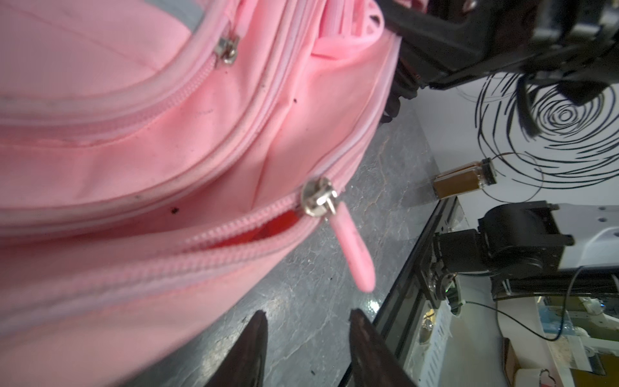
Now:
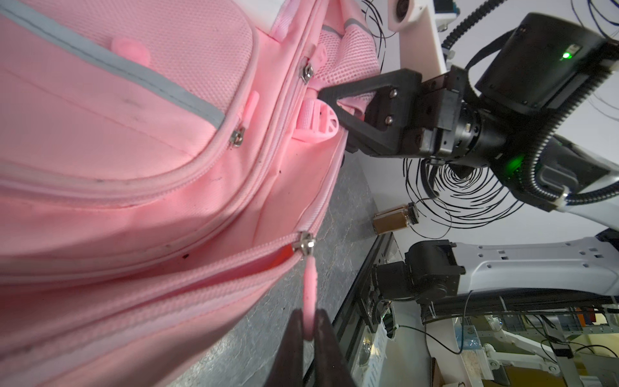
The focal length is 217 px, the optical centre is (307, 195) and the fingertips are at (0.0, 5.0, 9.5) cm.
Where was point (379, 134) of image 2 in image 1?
[454, 30]
